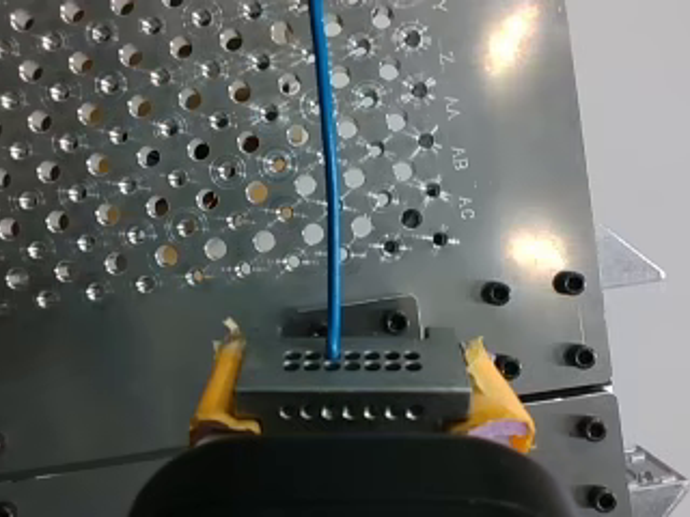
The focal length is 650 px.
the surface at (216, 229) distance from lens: 0.260 m
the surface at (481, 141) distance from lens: 0.262 m
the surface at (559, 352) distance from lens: 0.264 m
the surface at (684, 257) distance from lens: 0.282 m
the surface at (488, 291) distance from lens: 0.260 m
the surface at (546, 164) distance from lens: 0.262 m
